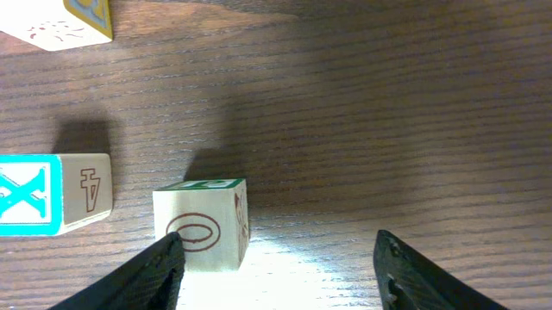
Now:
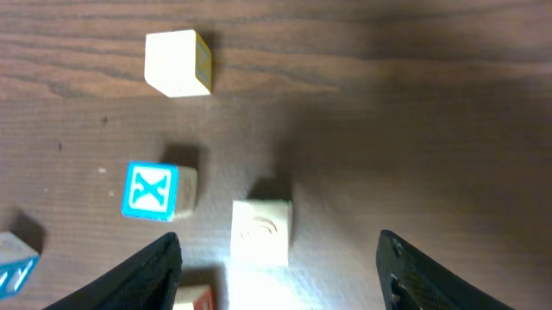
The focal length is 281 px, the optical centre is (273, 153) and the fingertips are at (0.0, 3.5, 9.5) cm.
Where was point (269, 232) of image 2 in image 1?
[210, 232]
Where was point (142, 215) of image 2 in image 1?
[16, 232]
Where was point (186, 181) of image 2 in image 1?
[85, 172]
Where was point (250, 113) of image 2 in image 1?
[173, 63]
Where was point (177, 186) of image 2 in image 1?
[62, 183]
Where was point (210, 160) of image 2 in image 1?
[124, 137]
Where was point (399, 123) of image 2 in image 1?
[381, 58]
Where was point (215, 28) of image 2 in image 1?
out of view
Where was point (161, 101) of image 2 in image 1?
[41, 58]
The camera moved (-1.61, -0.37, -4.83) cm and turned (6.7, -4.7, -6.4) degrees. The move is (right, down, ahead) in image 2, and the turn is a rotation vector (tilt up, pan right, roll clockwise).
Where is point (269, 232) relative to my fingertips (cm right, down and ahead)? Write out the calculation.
Match in image 1: (210, 232)
Lens distortion: small
With the camera's turn undone = (210, 232) rotated by (-6.7, 4.7, 6.4) degrees = (221, 261)
Disparity in x = 221 - 269 = -48 px
Pixels from centre = 221 - 273 = -52 px
Depth = (focal length × move right - pixels from centre × move ahead) / disparity = (281 × (-1.61) - (-52) × (-4.83)) / (-48) = (-452.41 - 251.16) / (-48) = -703.57 / (-48) = 14.7 cm
Right of the camera = (x - centre x) × depth / focal length = (269 - 273) × 14.7 / 281 = -0.2 cm
Down from the camera = (y - centre y) × depth / focal length = (232 - 153) × 14.7 / 281 = 4.1 cm
Offset = (right, down, depth) - fingertips = (-0.2, 4.1, 14.7) - (0.0, 3.5, 9.5) = (-0.2, 0.6, 5.2) cm
Would closing now pinch that exact spot? no
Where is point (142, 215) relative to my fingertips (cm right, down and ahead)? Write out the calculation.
Match in image 1: (16, 232)
Lens distortion: small
With the camera's turn undone = (16, 232) rotated by (-6.7, 4.7, 6.4) degrees = (40, 234)
Disparity in x = 40 - 142 = -102 px
Pixels from centre = 40 - 273 = -233 px
Depth = (focal length × move right - pixels from centre × move ahead) / disparity = (281 × (-1.61) - (-233) × (-4.83)) / (-102) = (-452.41 - 1125.39) / (-102) = -1577.8 / (-102) = 15.5 cm
Right of the camera = (x - centre x) × depth / focal length = (142 - 273) × 15.5 / 281 = -7.2 cm
Down from the camera = (y - centre y) × depth / focal length = (215 - 153) × 15.5 / 281 = 3.4 cm
Offset = (right, down, depth) - fingertips = (-7.2, 3.4, 15.5) - (0.0, 3.5, 9.5) = (-7.2, -0.1, 6.0) cm
Would closing now pinch that exact spot? no
